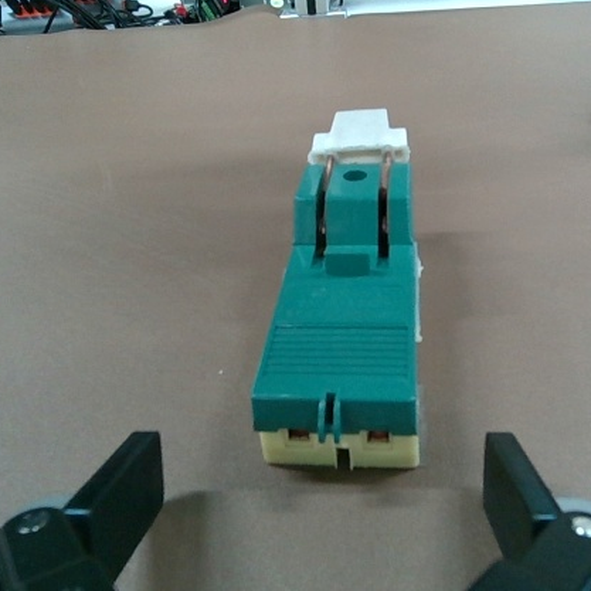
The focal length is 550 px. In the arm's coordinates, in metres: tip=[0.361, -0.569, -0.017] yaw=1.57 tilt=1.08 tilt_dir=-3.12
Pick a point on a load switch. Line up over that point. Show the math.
Load switch: at (346, 322)
Going straight down, the gripper lands at: (322, 464)
Offset right in the picture ≈ 0.010 m
Offset up in the picture ≈ 0.020 m
Picture right, in the arm's axes = (cos(yaw), sin(yaw)) = (cos(1.57), sin(1.57)) = (0.001, 1.000)
Picture up, in the arm's axes = (-sin(yaw), cos(yaw)) = (-1.000, 0.001)
Move = offset right · picture right + offset up · picture up = 0.010 · (0.001, 1.000) + 0.020 · (-1.000, 0.001) = (-0.020, 0.010) m
Target = tip + move = (0.361, -0.569) + (-0.020, 0.010) = (0.341, -0.559) m
Distance to move = √((-0.020)² + 0.010²) = 0.022 m
Already lined up (within 0.02 m)? 0.022 ≥ 0.02, so no
